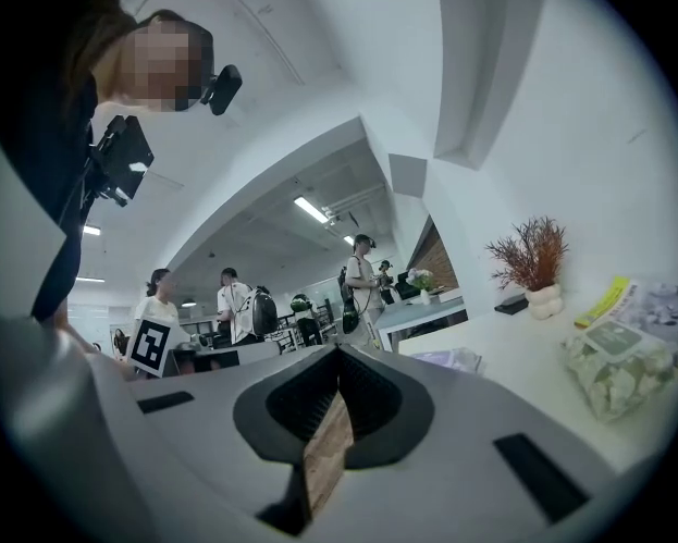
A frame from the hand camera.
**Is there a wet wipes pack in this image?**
yep

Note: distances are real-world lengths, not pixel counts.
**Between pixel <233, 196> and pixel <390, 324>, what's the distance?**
1.76 meters

